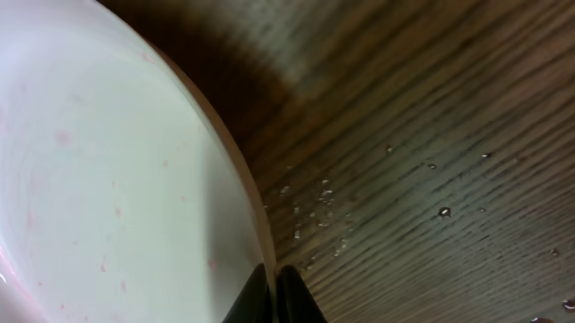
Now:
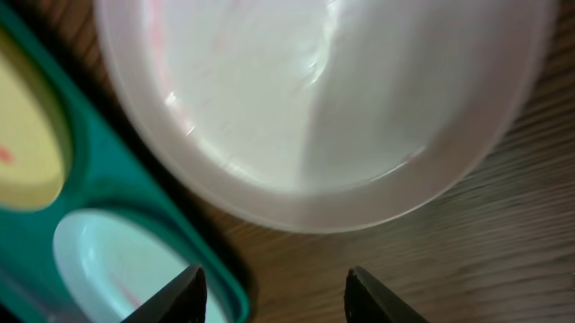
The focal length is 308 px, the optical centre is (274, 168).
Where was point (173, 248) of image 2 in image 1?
out of view
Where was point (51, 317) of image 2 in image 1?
out of view
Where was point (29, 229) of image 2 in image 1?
out of view
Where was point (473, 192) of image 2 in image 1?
[384, 296]
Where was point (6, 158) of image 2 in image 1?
out of view
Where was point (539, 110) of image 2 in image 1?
[406, 222]
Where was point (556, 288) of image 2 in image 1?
out of view
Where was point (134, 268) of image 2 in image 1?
out of view
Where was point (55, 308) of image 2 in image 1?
out of view
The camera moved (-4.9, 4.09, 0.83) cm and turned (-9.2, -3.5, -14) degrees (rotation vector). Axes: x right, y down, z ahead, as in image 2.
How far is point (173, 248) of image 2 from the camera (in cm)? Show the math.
Match in image 1: out of view, so can't triangulate
Estimated depth ≈ 21.9 cm
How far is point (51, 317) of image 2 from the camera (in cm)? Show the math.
Match in image 1: out of view, so can't triangulate
Estimated depth ≈ 43.0 cm
